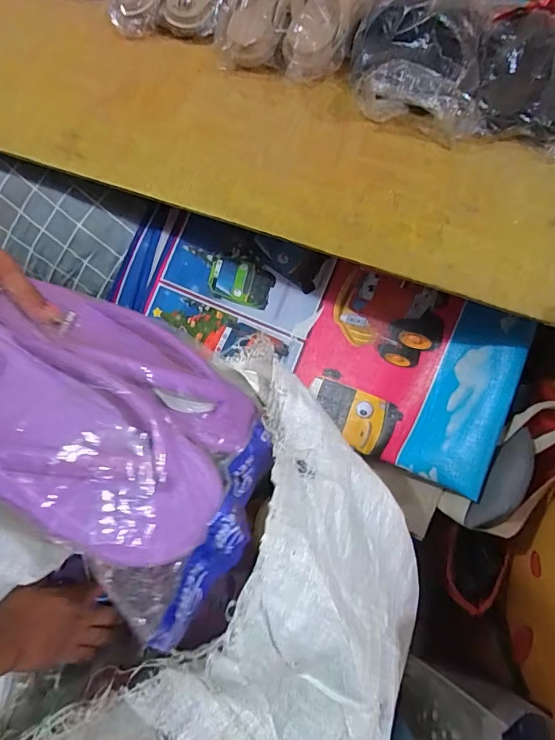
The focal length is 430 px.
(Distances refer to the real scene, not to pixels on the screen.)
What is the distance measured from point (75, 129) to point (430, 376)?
2.128 feet

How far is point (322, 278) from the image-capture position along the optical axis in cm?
68.5

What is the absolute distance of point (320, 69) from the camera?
2.054 feet

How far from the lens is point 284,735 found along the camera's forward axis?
407mm

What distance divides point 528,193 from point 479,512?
449 mm

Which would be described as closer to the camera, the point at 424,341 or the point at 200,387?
the point at 200,387

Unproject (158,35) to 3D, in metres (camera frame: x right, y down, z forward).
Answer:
(-0.189, -0.540, 0.677)

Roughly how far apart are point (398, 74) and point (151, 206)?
0.396 meters

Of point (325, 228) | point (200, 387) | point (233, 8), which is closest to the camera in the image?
point (200, 387)

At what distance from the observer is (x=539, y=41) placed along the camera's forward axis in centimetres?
59.6

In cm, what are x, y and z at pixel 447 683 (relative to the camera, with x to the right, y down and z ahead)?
(20.7, 37.6, 54.0)

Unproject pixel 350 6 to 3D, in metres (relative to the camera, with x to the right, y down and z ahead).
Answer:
(0.117, -0.579, 0.651)

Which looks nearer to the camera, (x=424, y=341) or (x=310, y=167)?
(x=310, y=167)

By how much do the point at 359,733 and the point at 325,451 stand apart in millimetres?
250

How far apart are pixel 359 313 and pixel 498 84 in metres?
0.390

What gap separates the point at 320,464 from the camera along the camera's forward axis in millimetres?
470

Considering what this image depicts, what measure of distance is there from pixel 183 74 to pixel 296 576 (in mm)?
714

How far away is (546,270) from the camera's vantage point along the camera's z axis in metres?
0.552

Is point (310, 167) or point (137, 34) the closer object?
point (310, 167)

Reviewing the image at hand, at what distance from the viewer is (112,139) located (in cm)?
60.6

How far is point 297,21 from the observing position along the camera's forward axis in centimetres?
62.0

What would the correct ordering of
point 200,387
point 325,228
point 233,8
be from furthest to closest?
point 233,8 → point 325,228 → point 200,387

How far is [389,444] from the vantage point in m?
0.684
